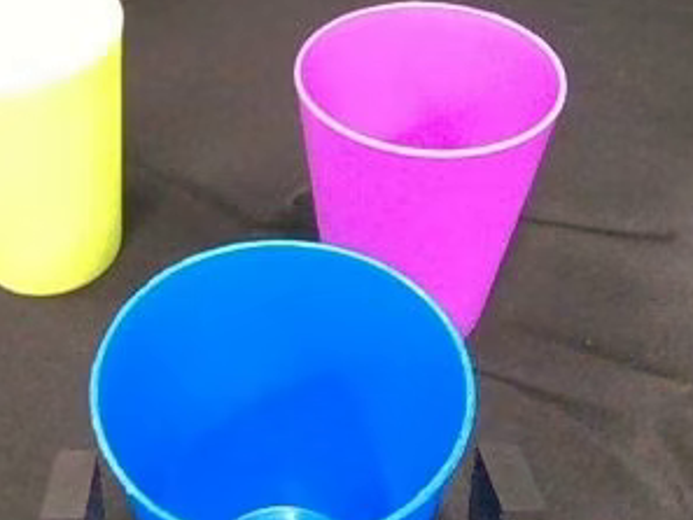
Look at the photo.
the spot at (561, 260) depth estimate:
29.6cm
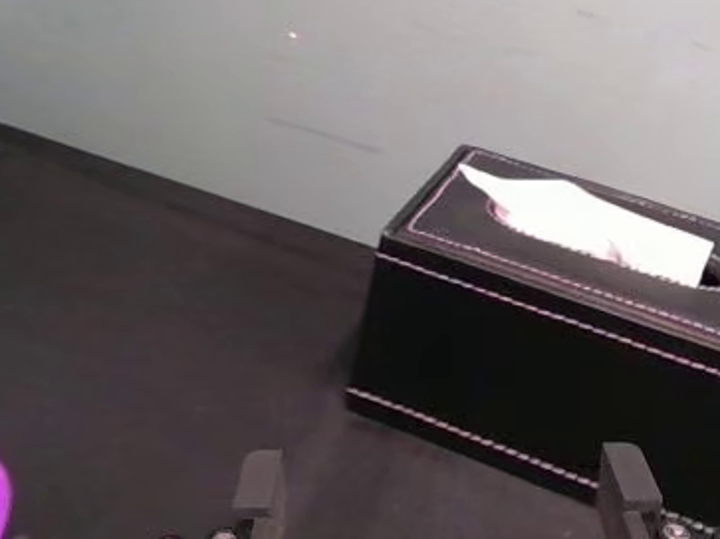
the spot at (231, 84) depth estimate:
79.1cm
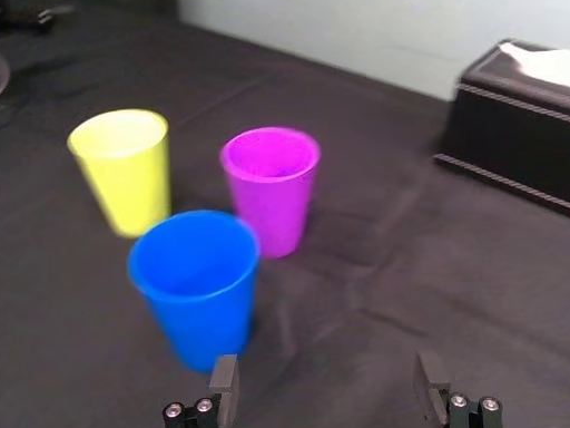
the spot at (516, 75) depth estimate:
38.0cm
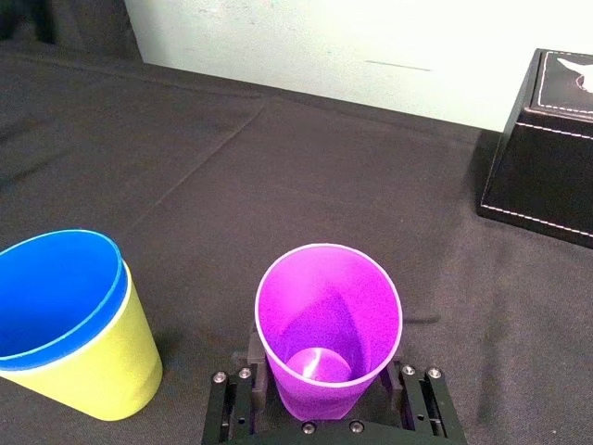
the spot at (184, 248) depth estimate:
28.6cm
